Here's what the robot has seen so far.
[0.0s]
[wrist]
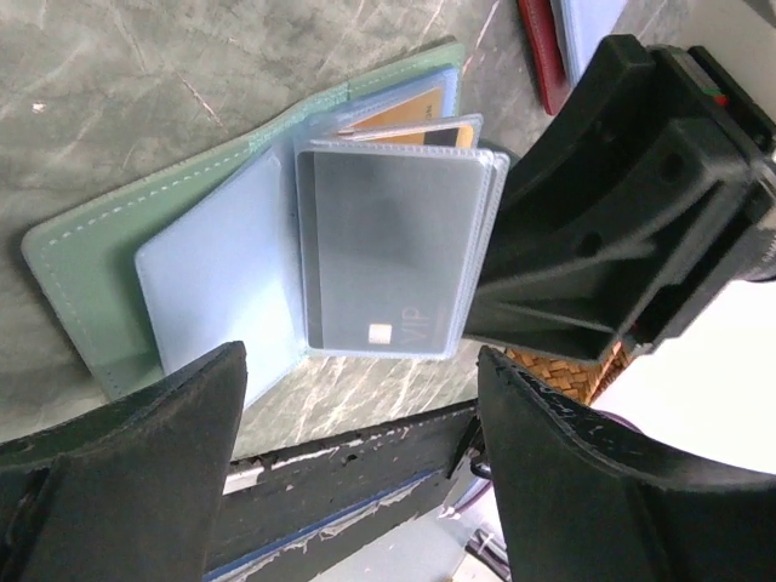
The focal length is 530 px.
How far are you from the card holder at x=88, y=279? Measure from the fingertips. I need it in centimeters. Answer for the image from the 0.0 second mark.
7.4 cm
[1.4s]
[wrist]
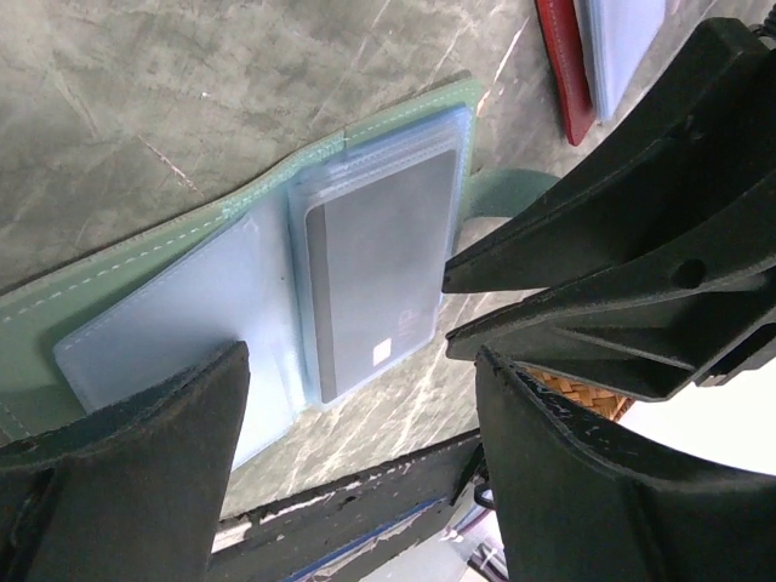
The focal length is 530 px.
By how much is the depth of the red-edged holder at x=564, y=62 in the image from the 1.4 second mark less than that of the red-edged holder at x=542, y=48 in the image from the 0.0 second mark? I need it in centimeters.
3.2 cm
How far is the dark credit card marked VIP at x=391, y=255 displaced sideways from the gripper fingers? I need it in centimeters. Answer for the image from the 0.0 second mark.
Right 0.9 cm
